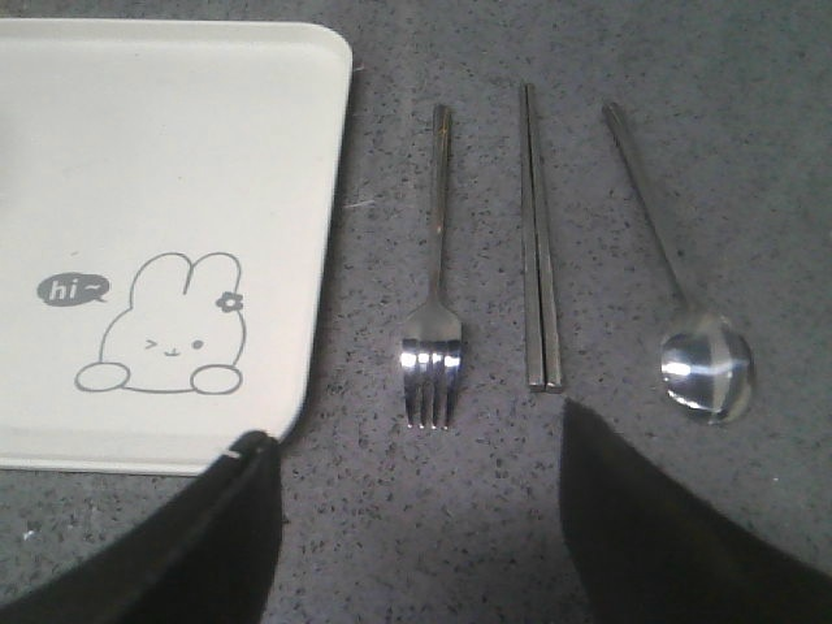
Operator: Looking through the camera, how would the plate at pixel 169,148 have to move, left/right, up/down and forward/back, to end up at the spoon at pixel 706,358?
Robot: 24.6 centimetres to the right, 10.2 centimetres down, 7.2 centimetres back
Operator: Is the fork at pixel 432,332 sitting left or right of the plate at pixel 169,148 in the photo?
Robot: Right
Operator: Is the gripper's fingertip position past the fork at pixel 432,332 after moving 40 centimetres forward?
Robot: Yes
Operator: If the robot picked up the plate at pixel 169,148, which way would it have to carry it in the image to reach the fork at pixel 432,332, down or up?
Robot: Down
